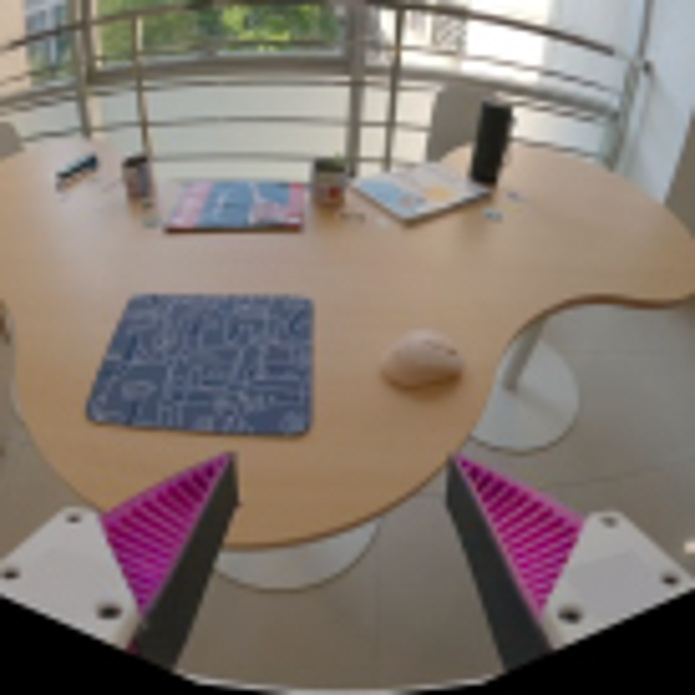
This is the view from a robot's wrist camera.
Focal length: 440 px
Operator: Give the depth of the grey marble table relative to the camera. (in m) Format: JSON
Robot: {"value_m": null}
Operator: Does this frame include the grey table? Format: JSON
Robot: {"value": false}
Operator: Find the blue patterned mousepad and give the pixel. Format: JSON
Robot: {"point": [205, 362]}
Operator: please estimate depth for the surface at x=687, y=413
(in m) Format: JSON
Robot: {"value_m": 1.47}
